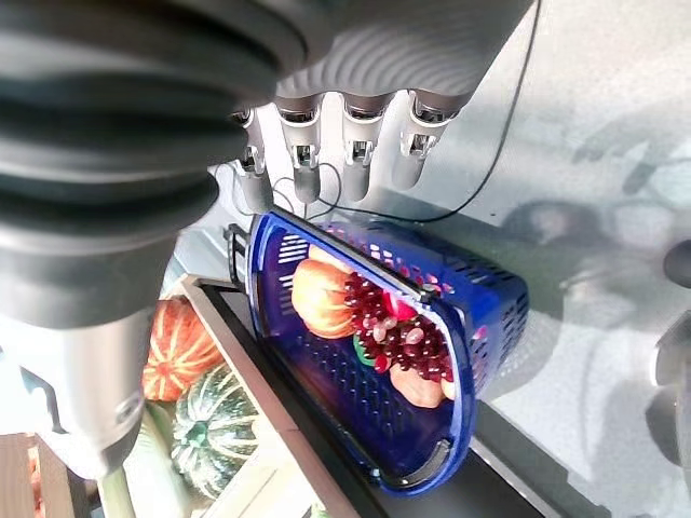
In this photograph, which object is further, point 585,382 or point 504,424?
point 504,424

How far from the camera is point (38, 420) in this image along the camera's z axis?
0.067m

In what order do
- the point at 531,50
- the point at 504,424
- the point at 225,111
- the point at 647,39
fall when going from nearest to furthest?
the point at 225,111, the point at 647,39, the point at 531,50, the point at 504,424

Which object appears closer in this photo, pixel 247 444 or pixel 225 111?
pixel 225 111

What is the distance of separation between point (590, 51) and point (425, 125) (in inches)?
22.32

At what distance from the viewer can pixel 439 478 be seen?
415 millimetres

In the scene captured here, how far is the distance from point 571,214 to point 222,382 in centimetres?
65.3

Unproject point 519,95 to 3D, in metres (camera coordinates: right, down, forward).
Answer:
(0.320, -0.310, 0.580)

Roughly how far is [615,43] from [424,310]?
489mm

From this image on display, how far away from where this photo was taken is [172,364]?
68.8 centimetres

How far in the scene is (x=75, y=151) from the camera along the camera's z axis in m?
0.043

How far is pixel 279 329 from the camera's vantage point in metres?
0.722

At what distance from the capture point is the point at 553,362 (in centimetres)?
62.8

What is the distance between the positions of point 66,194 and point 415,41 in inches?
2.98

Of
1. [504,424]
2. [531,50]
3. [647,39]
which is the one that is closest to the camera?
[647,39]

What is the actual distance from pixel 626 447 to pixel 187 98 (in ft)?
2.592

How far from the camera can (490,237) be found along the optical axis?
26.03 inches

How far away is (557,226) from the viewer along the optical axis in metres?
0.577

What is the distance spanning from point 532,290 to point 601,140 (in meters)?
0.257

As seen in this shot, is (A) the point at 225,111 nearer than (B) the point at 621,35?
Yes

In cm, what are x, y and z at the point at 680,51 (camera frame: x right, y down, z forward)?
(45.3, -29.6, 43.1)

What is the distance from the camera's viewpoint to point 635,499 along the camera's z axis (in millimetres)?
574

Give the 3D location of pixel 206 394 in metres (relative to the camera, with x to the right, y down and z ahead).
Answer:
(-0.218, 0.204, 0.614)
